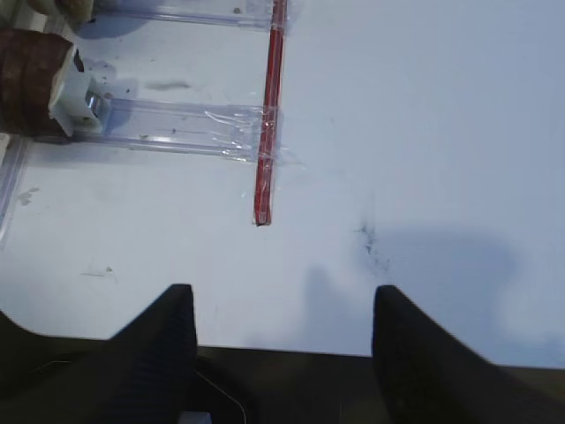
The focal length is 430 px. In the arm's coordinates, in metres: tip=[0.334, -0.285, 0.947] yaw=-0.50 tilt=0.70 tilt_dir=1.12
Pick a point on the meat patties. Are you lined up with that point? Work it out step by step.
Meat patties: at (31, 84)
Where the gripper would land if lowered straight down: (290, 330)
Error right in the picture ~ -0.148 m
Error up in the picture ~ 0.133 m
Picture right, in the arm's axes = (cos(yaw), sin(yaw)) = (cos(-0.50), sin(-0.50)) = (0.878, -0.479)
Picture up, in the arm's axes = (-sin(yaw), cos(yaw)) = (0.479, 0.878)
Move = error right * picture right + error up * picture up = -0.148 * (0.878, -0.479) + 0.133 * (0.479, 0.878) = (-0.066, 0.188) m
Goal = tip + move = (0.334, -0.285) + (-0.066, 0.188) = (0.268, -0.097) m
Length of the move = sqrt((-0.066)**2 + 0.188**2) = 0.199 m
Lined up (within 0.02 m)? 0.199 >= 0.02, so no
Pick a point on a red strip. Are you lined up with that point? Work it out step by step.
Red strip: at (269, 114)
Where the gripper would land if lowered straight down: (290, 330)
Error right in the picture ~ -0.015 m
Error up in the picture ~ 0.149 m
Picture right, in the arm's axes = (cos(yaw), sin(yaw)) = (cos(-0.50), sin(-0.50)) = (0.878, -0.479)
Picture up, in the arm's axes = (-sin(yaw), cos(yaw)) = (0.479, 0.878)
Move = error right * picture right + error up * picture up = -0.015 * (0.878, -0.479) + 0.149 * (0.479, 0.878) = (0.058, 0.138) m
Goal = tip + move = (0.334, -0.285) + (0.058, 0.138) = (0.392, -0.147) m
Length of the move = sqrt(0.058**2 + 0.138**2) = 0.150 m
Lined up (within 0.02 m)? 0.150 >= 0.02, so no
